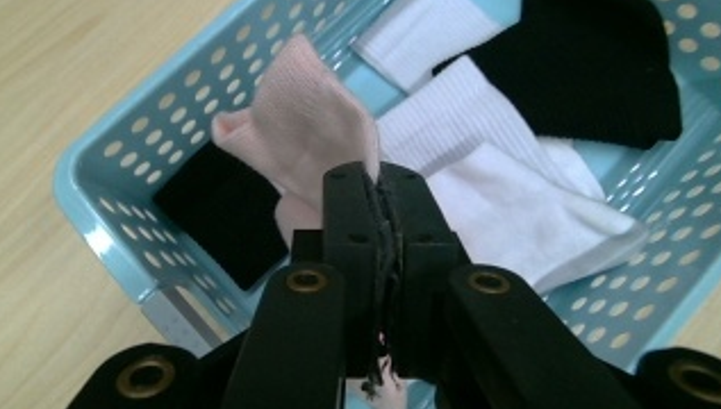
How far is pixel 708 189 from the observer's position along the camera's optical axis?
0.241 meters

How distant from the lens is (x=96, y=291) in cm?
25.7

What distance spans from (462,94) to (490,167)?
0.043 metres

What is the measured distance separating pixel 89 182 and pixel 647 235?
25.2 centimetres

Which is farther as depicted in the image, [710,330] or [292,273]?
[710,330]

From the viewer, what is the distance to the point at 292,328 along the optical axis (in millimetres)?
64

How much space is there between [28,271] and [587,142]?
1.041 feet

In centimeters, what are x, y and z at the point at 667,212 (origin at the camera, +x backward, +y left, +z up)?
(-25.5, -15.2, -0.4)

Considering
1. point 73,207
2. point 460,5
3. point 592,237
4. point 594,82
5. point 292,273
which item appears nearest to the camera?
point 292,273

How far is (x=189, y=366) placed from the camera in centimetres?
6.0

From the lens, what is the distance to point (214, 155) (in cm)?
26.2

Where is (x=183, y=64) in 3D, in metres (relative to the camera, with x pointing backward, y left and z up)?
(-0.197, 0.073, 0.058)

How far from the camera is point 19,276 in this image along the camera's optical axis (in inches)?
10.07

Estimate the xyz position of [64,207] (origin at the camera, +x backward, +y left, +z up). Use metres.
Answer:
(-0.183, 0.114, -0.001)

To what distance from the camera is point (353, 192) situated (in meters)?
0.106

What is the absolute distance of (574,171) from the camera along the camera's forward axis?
0.874ft

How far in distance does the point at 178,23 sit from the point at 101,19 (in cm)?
4.7

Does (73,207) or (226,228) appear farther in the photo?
(226,228)

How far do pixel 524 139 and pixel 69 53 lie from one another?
264 mm

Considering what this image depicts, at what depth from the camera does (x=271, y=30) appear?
0.233 metres

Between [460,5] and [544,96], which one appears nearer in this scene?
[544,96]

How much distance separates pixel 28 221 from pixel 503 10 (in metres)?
0.299

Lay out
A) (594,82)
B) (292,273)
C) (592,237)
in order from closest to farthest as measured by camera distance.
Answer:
(292,273) < (592,237) < (594,82)
